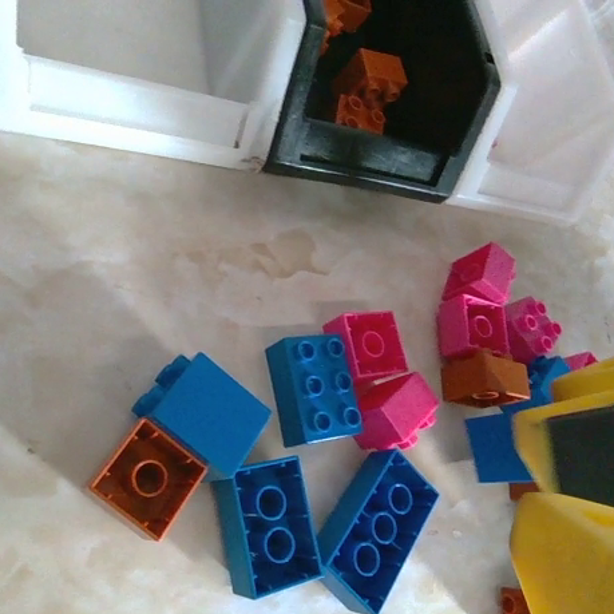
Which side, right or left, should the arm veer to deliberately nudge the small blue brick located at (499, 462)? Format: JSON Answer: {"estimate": "right"}
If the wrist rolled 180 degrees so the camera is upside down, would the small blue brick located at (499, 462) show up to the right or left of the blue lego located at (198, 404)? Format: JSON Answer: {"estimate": "left"}
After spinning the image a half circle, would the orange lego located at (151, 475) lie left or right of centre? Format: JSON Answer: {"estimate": "right"}
